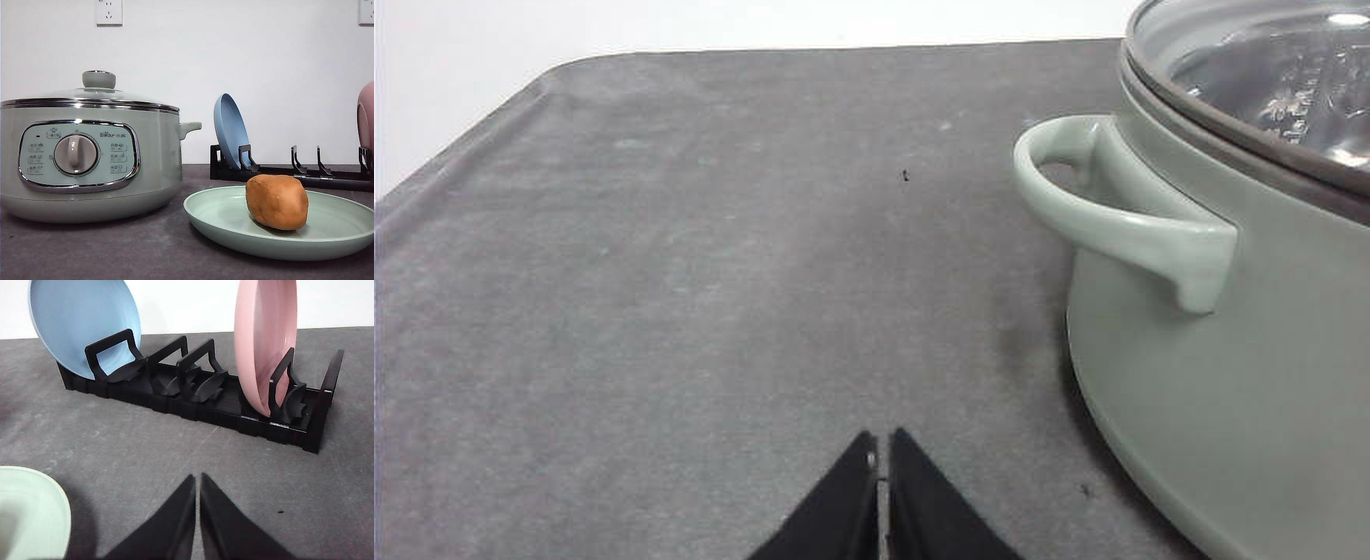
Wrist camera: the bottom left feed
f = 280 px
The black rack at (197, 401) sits 37 cm from the camera.
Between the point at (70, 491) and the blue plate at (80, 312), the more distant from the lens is the blue plate at (80, 312).
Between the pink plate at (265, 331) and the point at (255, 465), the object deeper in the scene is the pink plate at (265, 331).
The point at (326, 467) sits 29 cm from the camera.
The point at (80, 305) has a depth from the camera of 45 cm.
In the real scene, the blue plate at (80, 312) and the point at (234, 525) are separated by 46 cm, point to point.
